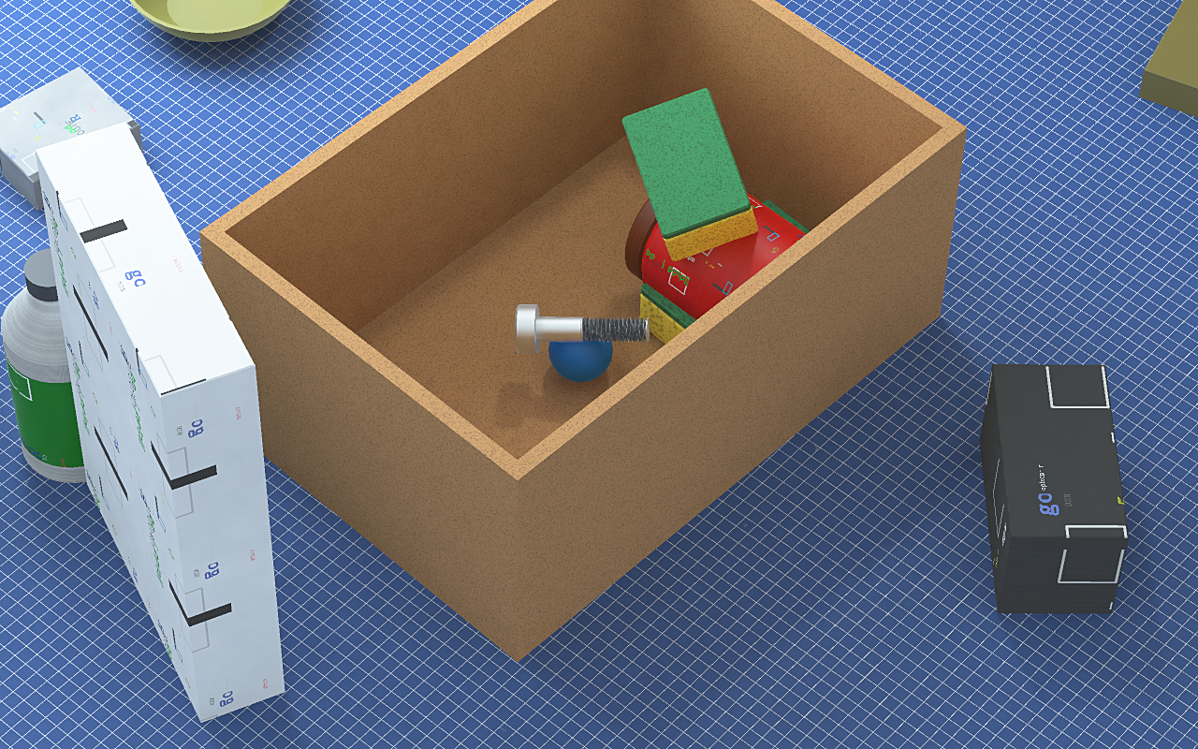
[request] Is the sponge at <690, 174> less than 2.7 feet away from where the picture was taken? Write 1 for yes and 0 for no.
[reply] 0
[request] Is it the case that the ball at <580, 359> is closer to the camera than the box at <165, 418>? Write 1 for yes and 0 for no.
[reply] 0
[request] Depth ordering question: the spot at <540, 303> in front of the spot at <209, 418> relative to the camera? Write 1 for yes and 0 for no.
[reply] 0
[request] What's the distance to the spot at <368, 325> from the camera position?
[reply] Approx. 7.0 feet
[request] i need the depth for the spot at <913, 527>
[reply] Approx. 6.7 feet
